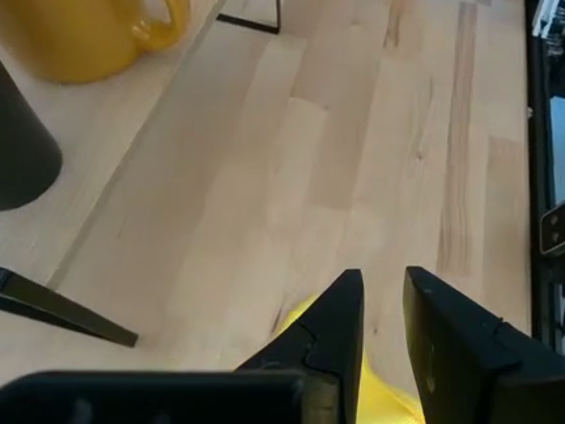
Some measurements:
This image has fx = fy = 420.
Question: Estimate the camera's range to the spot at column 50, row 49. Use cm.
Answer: 28.0 centimeters

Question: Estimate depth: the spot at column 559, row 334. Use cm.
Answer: 36.5 centimeters

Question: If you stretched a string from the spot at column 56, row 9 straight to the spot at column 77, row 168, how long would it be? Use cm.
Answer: 9.1 centimeters

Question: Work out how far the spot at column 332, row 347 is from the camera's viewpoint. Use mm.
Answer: 65 millimeters

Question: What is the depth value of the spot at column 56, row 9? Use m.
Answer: 0.257 meters

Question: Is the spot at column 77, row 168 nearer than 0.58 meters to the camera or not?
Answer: Yes

